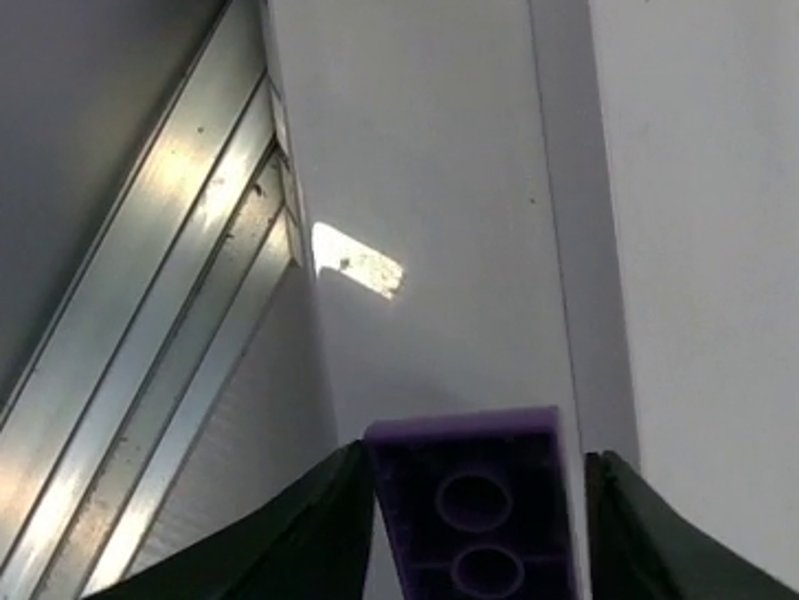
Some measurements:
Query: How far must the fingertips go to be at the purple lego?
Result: 0.6 centimeters
